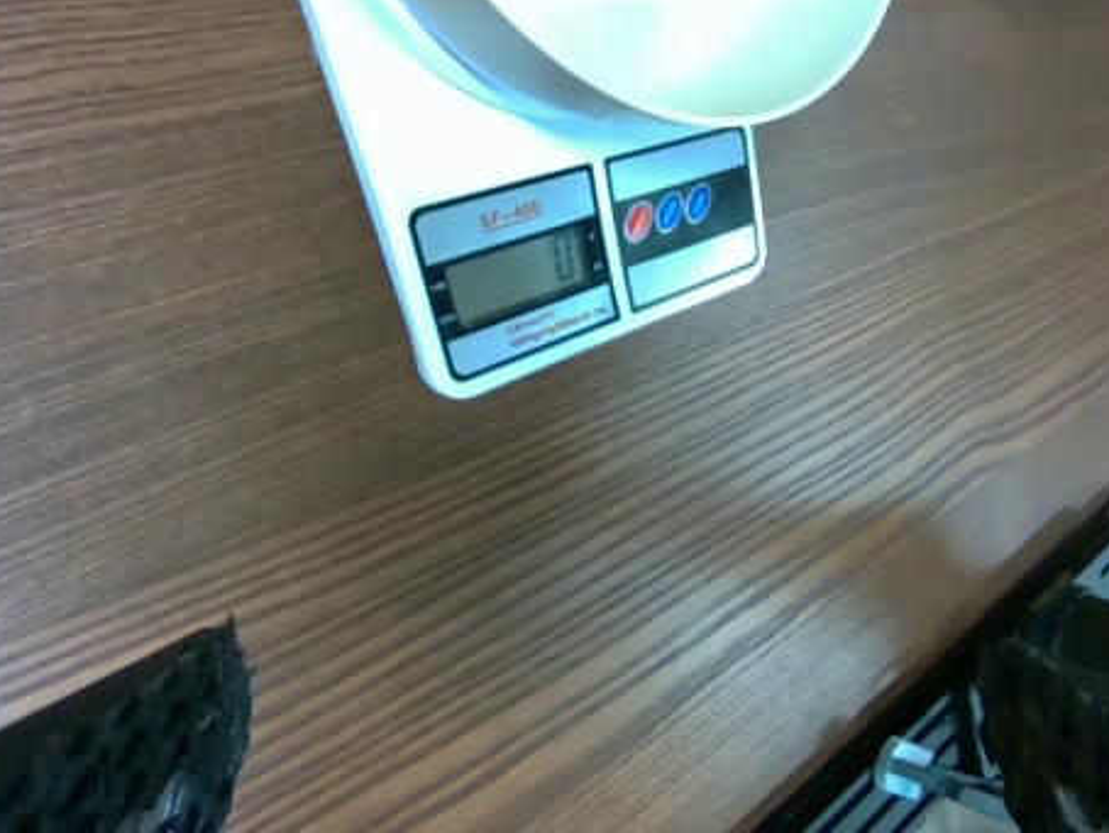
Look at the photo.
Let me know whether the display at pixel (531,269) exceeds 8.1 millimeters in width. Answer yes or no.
Yes.
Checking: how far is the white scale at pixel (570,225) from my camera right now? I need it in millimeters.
266
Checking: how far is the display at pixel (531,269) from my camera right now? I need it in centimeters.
26.0
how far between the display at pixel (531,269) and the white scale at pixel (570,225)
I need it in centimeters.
2.1
